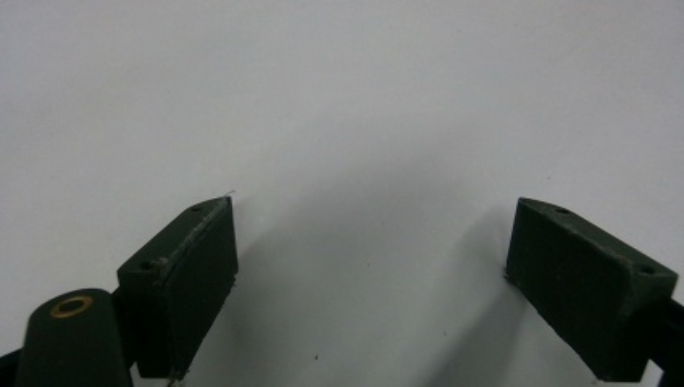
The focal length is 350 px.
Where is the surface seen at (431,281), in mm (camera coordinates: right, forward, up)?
(28, 108, -27)

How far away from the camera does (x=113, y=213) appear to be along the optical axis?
121 millimetres

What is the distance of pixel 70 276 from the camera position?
0.363ft

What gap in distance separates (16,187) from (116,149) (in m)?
0.036

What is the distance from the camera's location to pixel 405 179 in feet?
0.412

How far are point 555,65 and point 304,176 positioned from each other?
0.392 ft

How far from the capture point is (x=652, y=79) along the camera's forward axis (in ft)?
0.477

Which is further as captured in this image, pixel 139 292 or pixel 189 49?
pixel 189 49

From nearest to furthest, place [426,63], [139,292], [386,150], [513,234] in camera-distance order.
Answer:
[139,292]
[513,234]
[386,150]
[426,63]

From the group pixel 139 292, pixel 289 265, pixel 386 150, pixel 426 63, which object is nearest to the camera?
pixel 139 292

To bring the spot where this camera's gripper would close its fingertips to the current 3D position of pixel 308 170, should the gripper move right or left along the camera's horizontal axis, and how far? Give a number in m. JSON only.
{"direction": "left", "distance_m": 0.022}

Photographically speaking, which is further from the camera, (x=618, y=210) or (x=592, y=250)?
(x=618, y=210)

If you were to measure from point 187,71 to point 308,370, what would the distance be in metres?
0.130

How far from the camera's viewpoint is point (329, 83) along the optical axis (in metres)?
0.148

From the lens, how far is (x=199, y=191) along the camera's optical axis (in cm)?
12.5

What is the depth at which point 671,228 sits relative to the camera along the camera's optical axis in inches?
4.50

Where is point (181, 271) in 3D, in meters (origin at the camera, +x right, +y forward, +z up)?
(-0.031, 0.067, -0.015)

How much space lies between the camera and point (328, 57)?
0.155 m

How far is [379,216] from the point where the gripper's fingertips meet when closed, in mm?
6

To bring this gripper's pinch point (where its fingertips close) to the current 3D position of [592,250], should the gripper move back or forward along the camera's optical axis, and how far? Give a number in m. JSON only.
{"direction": "back", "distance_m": 0.046}

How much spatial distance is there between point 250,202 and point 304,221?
2.0 cm

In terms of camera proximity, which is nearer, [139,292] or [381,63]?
[139,292]

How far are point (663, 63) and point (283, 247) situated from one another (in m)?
0.177

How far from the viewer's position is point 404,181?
125 millimetres

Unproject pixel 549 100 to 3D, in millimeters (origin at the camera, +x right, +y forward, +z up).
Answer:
(84, 141, 38)

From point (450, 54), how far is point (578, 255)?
0.368ft

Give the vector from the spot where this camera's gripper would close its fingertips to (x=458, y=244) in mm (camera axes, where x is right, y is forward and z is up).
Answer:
(28, 0, -9)
